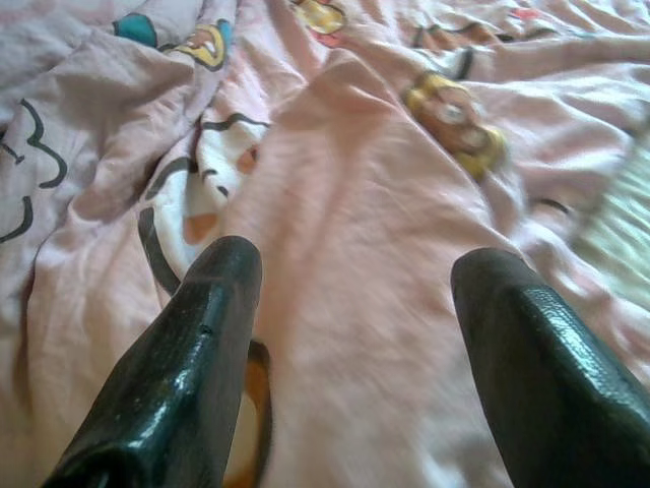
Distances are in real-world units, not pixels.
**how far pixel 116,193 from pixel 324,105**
0.155 m

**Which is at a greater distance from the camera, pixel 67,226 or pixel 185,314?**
pixel 67,226

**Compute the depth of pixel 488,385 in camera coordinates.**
0.084 m

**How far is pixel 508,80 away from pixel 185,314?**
0.458 m

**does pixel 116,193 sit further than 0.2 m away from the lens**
yes

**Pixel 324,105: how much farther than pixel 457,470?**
0.092 m

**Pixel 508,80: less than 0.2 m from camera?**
no

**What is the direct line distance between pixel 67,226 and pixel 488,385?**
0.273 m

